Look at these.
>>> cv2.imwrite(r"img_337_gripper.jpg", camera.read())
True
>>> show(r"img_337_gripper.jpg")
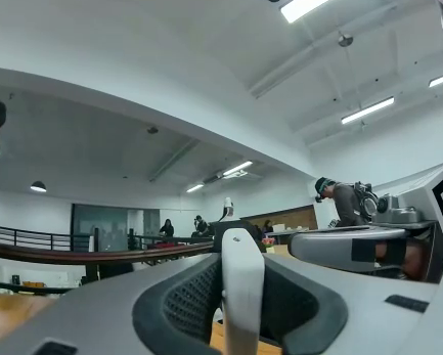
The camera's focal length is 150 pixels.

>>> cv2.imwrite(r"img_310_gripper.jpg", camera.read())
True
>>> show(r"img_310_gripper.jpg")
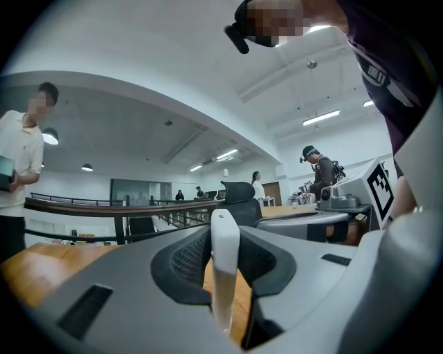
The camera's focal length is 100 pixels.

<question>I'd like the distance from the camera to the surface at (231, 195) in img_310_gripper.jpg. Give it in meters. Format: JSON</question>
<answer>{"result_m": 0.75}</answer>
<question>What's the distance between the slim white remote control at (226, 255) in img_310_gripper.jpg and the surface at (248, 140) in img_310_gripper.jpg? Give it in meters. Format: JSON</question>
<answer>{"result_m": 2.75}</answer>
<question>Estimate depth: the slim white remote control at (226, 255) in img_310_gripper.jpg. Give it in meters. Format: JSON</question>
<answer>{"result_m": 0.08}</answer>
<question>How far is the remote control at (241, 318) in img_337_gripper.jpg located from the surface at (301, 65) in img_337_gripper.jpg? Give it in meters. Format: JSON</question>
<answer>{"result_m": 3.50}</answer>
